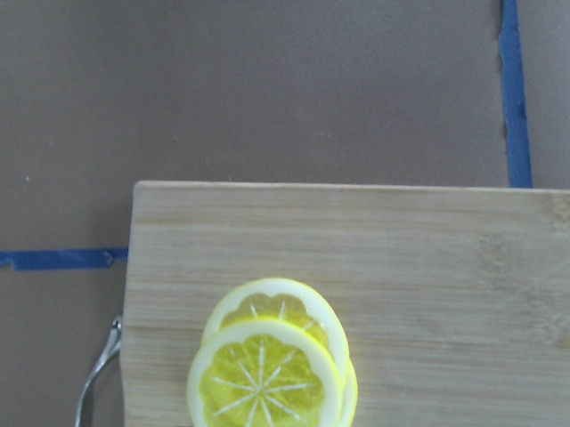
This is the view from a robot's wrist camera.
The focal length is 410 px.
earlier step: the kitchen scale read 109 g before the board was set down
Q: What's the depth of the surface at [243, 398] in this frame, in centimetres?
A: 13.8
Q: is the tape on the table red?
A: no, the tape is blue.
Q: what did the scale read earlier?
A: 109 g
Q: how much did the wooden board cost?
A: can't tell from the photo
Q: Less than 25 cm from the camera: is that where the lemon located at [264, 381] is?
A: Yes
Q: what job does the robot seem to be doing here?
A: probably stacking or handling lemon slices
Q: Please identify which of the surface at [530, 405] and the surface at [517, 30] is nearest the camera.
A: surface at [530, 405]
